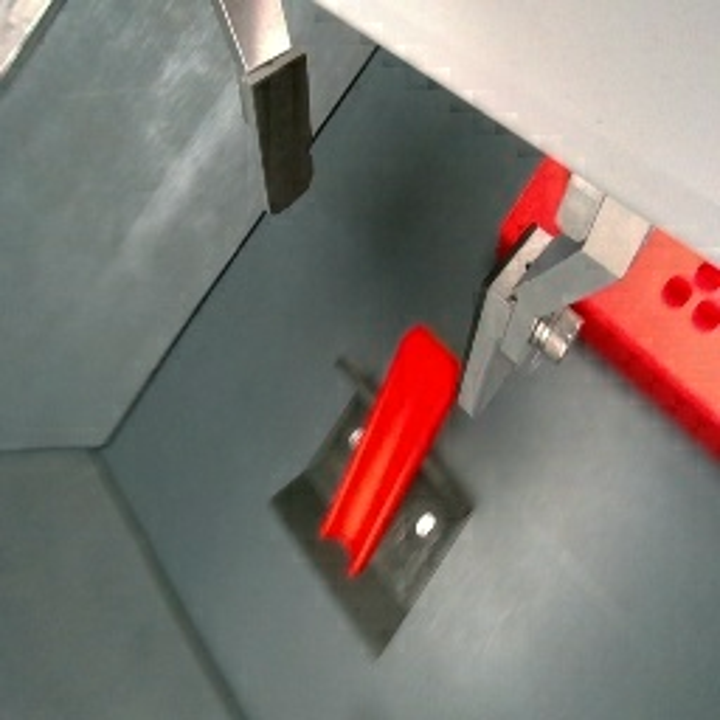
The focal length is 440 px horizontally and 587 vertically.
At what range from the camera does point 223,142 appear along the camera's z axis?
0.411 metres

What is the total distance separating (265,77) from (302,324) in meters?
0.296

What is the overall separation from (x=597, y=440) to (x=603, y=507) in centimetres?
3.7

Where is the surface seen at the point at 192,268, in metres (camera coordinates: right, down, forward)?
(-0.155, -0.067, 0.427)

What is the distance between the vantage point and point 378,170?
41.5cm

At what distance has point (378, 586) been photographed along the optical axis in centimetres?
33.8

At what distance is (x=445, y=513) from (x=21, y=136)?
0.424m

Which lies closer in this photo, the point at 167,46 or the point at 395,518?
the point at 395,518

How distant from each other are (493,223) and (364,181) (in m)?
0.124

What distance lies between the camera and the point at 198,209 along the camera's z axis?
0.417 m

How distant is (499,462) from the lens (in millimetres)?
342

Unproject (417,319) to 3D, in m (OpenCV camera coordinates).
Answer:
(0.057, -0.026, 0.379)

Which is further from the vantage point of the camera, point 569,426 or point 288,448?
point 288,448

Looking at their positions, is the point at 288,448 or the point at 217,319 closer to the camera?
the point at 288,448

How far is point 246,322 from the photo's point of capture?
0.426m

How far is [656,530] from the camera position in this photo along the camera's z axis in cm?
30.6

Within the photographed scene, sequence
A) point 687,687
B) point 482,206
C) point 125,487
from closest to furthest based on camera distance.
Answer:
point 687,687 → point 482,206 → point 125,487

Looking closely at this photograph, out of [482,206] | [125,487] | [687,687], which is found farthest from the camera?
[125,487]

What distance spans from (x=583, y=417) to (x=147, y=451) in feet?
1.289

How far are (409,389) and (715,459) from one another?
222 mm

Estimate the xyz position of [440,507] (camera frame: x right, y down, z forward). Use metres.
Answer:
(0.069, 0.086, 0.341)

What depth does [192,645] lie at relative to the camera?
377mm

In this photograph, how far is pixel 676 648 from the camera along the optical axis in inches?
11.46
